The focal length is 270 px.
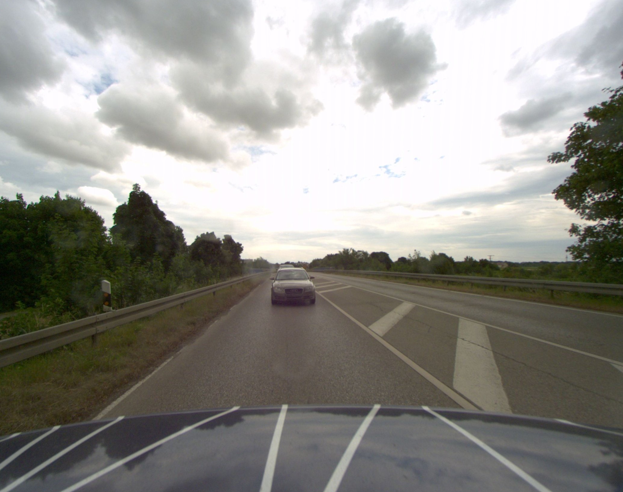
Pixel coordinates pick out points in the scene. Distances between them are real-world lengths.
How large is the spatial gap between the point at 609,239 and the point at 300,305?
40.5 ft

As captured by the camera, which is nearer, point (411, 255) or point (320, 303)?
point (320, 303)

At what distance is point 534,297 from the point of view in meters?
10.8

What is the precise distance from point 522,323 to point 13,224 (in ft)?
97.0

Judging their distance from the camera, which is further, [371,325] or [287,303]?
[287,303]

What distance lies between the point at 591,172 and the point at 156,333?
1625 centimetres

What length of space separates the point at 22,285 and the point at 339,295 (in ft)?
77.2

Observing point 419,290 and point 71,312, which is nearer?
point 71,312

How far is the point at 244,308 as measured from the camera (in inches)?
414

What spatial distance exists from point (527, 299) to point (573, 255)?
3.08m

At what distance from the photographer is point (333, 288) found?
18.1 metres

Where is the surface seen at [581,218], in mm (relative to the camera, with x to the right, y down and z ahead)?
(11414, -1089, 13049)

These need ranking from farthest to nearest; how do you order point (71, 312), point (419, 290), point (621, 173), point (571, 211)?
point (419, 290) > point (571, 211) > point (621, 173) > point (71, 312)

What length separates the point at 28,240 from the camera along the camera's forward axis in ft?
57.8

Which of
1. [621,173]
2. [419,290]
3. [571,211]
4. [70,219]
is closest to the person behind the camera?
[621,173]

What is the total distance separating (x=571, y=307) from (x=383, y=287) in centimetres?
969

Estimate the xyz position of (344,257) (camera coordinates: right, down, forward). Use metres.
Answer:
(5.94, 2.37, 54.07)

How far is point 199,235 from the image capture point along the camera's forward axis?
131 ft

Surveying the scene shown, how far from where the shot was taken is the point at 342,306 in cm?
1062

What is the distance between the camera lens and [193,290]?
45.8ft

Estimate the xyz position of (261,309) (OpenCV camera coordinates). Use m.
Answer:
(-1.94, 2.44, 10.09)

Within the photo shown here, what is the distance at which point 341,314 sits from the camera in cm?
900

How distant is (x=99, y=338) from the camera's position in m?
4.18
